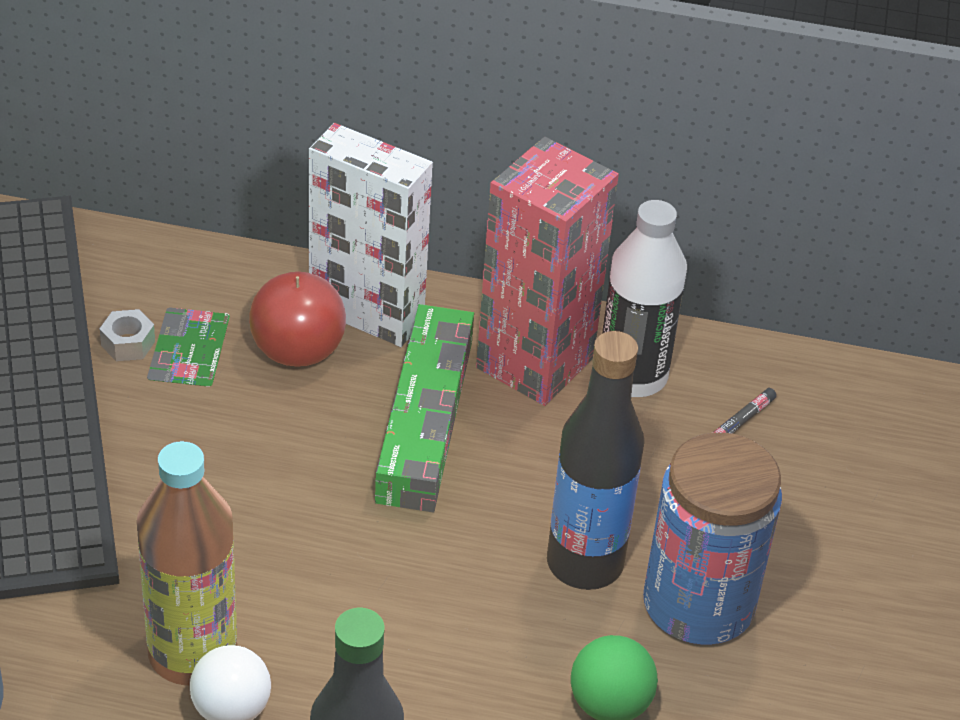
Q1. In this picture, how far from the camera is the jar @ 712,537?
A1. Roughly 151 cm

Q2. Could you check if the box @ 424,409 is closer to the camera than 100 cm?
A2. Nope

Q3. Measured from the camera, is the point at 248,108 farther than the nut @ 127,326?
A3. Yep

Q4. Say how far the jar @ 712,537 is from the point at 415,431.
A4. Roughly 29 cm

